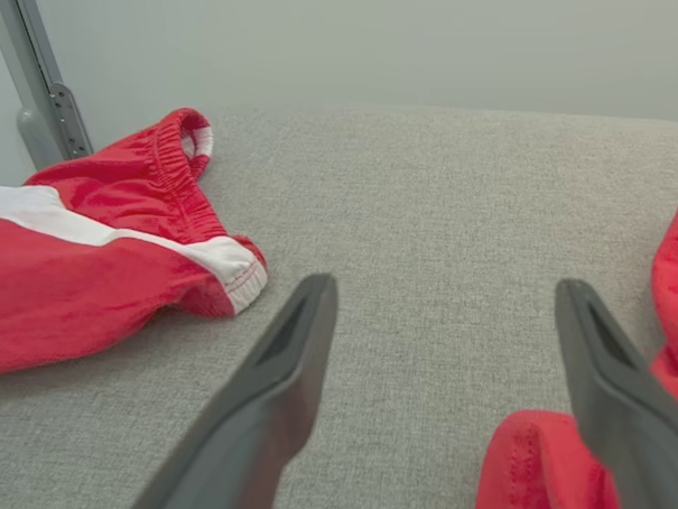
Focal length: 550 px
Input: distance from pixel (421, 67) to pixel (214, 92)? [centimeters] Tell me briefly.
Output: Estimated: 32.1 centimeters.
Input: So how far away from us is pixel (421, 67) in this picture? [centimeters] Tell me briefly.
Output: 79.2 centimeters from the camera.
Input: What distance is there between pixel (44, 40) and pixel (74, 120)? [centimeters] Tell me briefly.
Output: Straight line: 12.3 centimeters.
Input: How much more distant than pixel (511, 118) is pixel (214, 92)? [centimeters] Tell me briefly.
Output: About 44.2 centimeters further away.
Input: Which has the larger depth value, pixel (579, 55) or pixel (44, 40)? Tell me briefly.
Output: Pixel (44, 40) is the farther one.
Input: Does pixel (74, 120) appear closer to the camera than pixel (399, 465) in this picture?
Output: no
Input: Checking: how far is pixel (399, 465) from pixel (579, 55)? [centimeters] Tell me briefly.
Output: approx 71.5 centimeters
